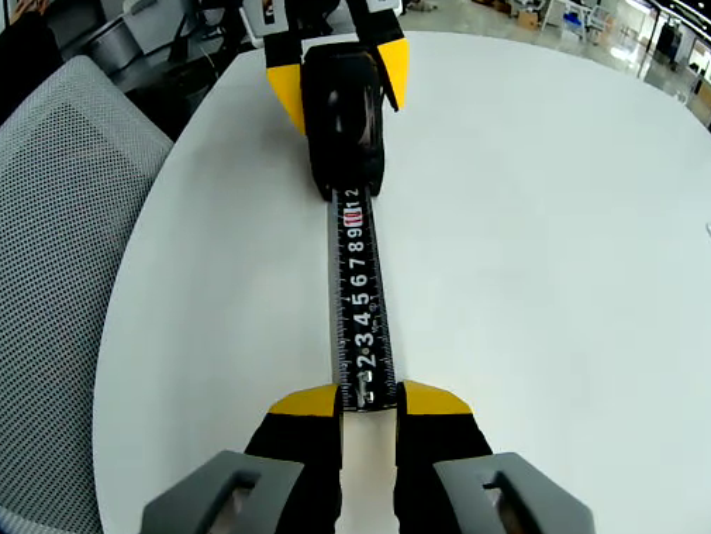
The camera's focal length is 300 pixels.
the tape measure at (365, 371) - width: 2.3 centimeters
